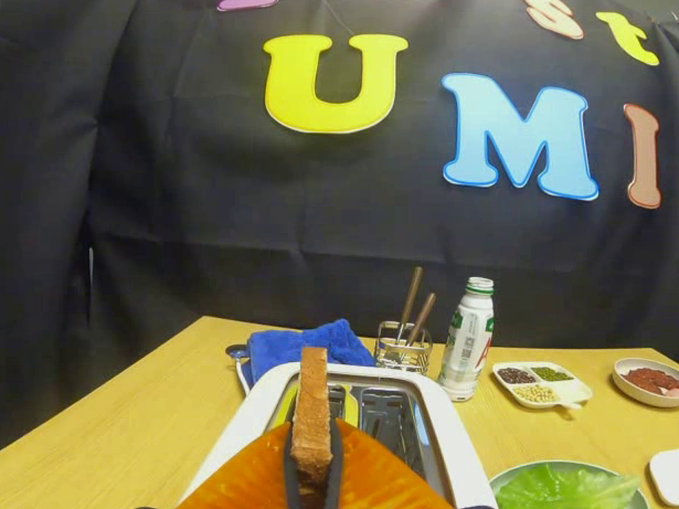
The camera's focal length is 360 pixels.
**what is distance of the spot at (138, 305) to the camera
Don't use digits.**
seventy-eight centimetres

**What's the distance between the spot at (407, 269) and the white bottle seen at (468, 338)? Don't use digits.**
twenty-eight centimetres

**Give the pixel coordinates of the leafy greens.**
(560, 500)

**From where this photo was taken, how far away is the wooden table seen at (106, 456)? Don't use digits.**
twenty-six centimetres

